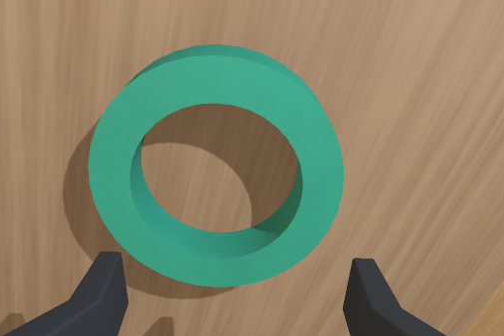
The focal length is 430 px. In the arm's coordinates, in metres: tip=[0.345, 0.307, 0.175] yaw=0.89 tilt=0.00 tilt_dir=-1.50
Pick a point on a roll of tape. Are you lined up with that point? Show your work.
Roll of tape: at (186, 242)
Going straight down, the gripper lands at: (240, 170)
Gap right in the picture ~ -0.026 m
Gap up in the picture ~ -0.033 m
Picture right, in the arm's axes = (cos(yaw), sin(yaw)) = (cos(0.89), sin(0.89)) = (0.629, 0.777)
Picture up, in the arm's axes = (-sin(yaw), cos(yaw)) = (-0.777, 0.629)
Move = gap right * picture right + gap up * picture up = -0.026 * (0.629, 0.777) + (-0.033) * (-0.777, 0.629) = (0.009, -0.041) m
Target = tip + move = (0.345, 0.307) + (0.009, -0.041) = (0.354, 0.266) m
Distance to move = sqrt(0.009**2 + (-0.041)**2) = 0.042 m
Lined up (within 0.02 m)? 0.042 >= 0.02, so no
